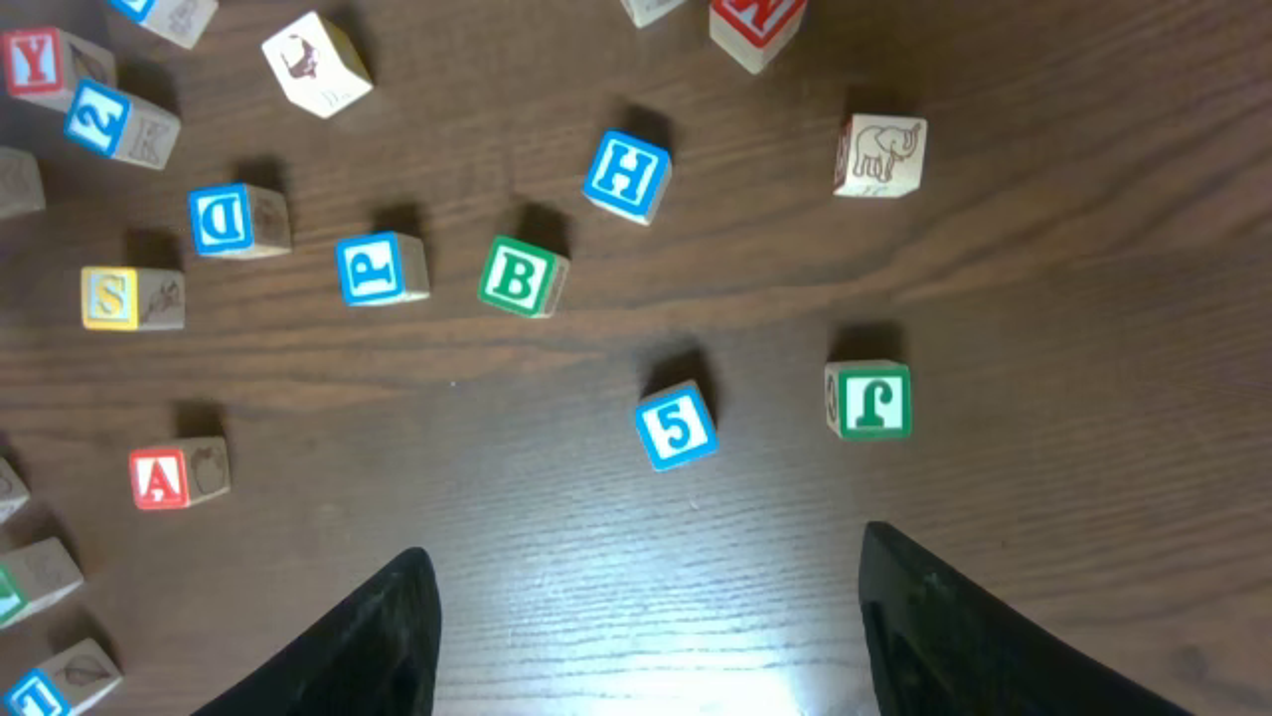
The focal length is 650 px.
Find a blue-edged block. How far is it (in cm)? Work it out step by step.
Pixel: (672, 418)
Endpoints: (661, 392), (689, 460)
Span in pixels = √((689 - 661)² + (460 - 392)²) = 74 px
Physical span ≈ 3.2 cm
Distance from the camera = focal length × physical span / span in pixels = 650 × 3.2 / 74 = 28.1 cm
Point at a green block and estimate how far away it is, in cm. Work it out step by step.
Pixel: (867, 386)
Endpoints: (827, 401), (911, 401)
Span in pixels = 911 - 827 = 84 px
Physical span ≈ 3.4 cm
Distance from the camera = focal length × physical span / span in pixels = 650 × 3.4 / 84 = 26.3 cm
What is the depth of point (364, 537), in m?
0.337
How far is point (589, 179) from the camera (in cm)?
28.1
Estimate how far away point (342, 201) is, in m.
0.326
